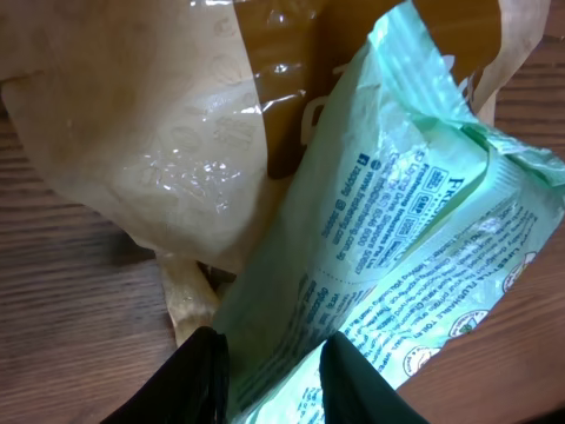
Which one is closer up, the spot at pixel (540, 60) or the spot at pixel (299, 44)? the spot at pixel (299, 44)
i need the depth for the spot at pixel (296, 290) around 7.9 cm
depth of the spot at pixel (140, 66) around 6.4 cm
